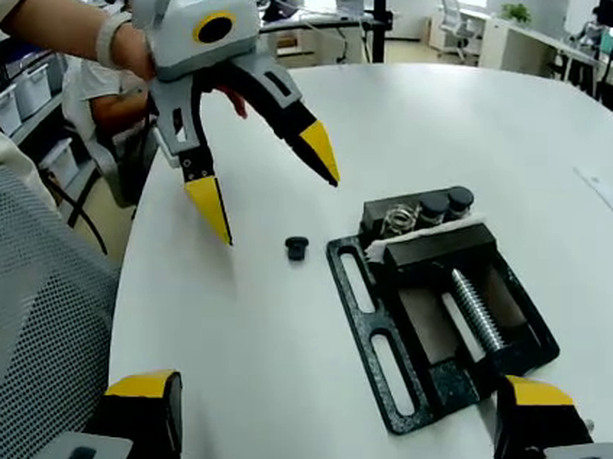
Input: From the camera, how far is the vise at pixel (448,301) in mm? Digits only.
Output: 174
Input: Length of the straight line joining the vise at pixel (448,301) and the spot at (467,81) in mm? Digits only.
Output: 588
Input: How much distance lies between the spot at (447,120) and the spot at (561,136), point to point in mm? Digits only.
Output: 240
